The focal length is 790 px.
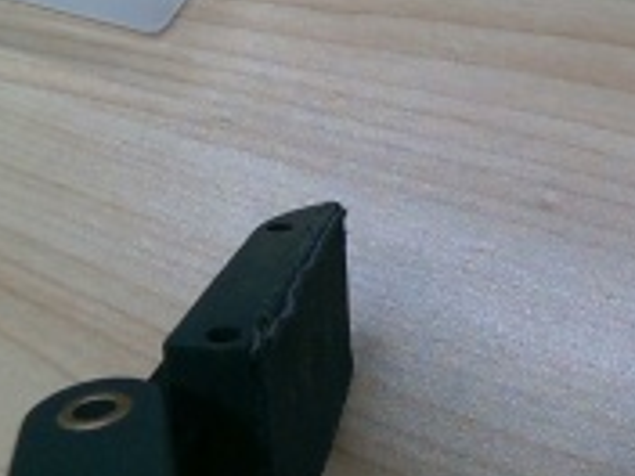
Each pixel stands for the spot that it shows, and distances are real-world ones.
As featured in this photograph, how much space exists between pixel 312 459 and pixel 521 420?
3.4 cm

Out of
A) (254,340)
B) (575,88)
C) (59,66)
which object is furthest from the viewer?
(59,66)

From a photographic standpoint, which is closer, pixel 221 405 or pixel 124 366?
pixel 221 405

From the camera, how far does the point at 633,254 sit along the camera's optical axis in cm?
11.0

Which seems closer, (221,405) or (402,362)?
(221,405)

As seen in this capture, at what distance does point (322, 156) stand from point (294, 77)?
0.058 feet

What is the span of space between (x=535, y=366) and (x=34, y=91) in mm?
96

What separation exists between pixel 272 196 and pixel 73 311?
0.032 metres

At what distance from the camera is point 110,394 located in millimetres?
69

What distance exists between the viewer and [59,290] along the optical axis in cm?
12.4

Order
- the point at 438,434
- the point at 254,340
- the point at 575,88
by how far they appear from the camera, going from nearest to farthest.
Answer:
the point at 254,340
the point at 438,434
the point at 575,88

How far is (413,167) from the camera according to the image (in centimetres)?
12.4

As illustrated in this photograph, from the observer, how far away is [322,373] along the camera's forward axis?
85 millimetres

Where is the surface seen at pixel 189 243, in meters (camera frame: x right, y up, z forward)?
(-0.018, -0.001, 0.124)

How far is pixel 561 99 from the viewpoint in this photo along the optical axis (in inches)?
4.93

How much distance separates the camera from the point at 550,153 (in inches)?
4.74

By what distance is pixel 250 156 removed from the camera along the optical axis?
13.0 centimetres

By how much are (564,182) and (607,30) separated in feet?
0.109

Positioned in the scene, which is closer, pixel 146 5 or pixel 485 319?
pixel 485 319

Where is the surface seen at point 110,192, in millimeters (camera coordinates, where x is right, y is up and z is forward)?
(-31, 7, 131)

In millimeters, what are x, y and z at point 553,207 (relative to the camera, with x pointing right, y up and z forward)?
(36, 5, 116)

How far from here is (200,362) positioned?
0.225 ft
